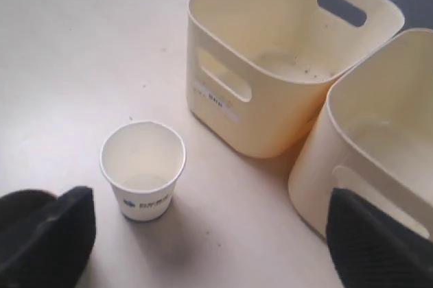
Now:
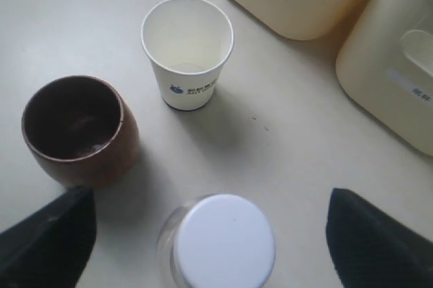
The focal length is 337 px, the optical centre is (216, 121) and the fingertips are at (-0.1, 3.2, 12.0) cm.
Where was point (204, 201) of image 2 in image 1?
out of view
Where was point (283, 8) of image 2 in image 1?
[239, 131]
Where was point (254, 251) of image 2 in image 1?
out of view
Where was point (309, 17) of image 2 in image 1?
[260, 140]
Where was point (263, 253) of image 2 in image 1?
out of view
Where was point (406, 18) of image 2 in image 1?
[333, 156]
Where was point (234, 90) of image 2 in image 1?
[190, 202]
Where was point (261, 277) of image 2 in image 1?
out of view
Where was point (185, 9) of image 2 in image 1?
[144, 133]
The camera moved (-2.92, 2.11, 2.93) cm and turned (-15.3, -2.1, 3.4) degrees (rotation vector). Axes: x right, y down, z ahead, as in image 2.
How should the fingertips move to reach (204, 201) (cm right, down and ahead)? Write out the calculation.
In image 1: out of view, so can't triangulate
Estimated depth ≈ 13.8 cm
Right of the camera = (x - centre x) * depth / focal length = (204 - 216) * 13.8 / 337 = -0.5 cm
Down from the camera = (y - centre y) * depth / focal length = (201 - 121) * 13.8 / 337 = 3.3 cm
From the fingertips = (right, down, depth) - fingertips = (-0.5, 3.3, 13.8) - (-0.1, 3.2, 12.0) = (-0.4, 0.1, 1.8) cm
Would closing now pinch that exact spot? no
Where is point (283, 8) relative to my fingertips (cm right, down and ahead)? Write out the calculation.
In image 1: (239, 131)
Lens distortion: small
With the camera's turn undone = (239, 131) rotated by (15.3, 2.1, -3.4) degrees = (250, 38)
Shift in x = 250 - 283 = -33 px
Pixels from centre = 250 - 216 = 34 px
Depth = (focal length * move right - pixels from centre * move ahead) / shift = (337 * (-2.92) - 34 * 2.93) / (-33) = (-984.04 - 99.62) / (-33) = -1083.66 / (-33) = 32.8 cm
Right of the camera ≈ 6.5 cm
Down from the camera ≈ -10.8 cm
From the fingertips = (right, down, depth) - fingertips = (6.5, -10.8, 32.8) - (-0.1, 3.2, 12.0) = (6.6, -14.0, 20.8) cm
Would closing now pinch that exact spot? no
